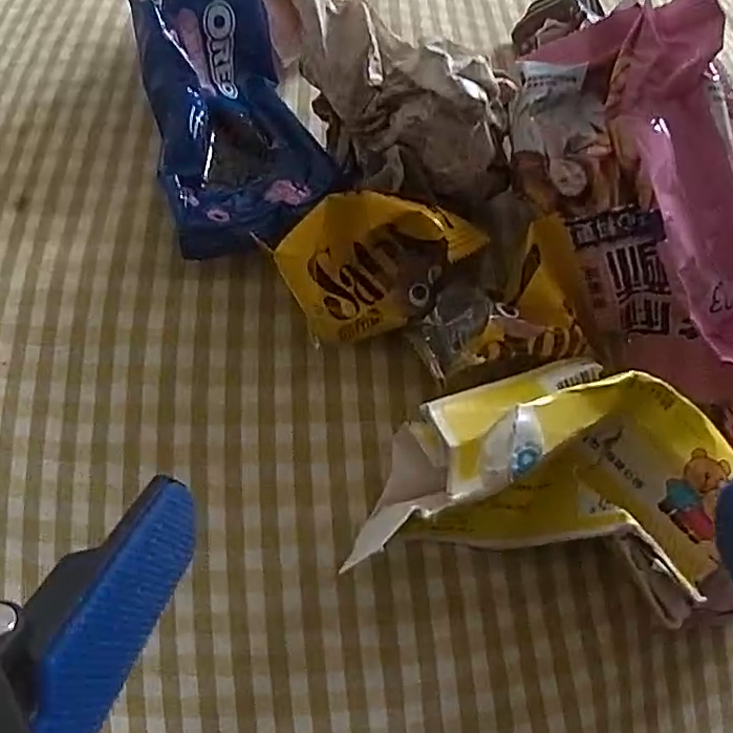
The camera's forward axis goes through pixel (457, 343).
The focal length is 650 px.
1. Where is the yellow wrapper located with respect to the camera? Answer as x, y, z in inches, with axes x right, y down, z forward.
-1.1, -0.3, 7.9
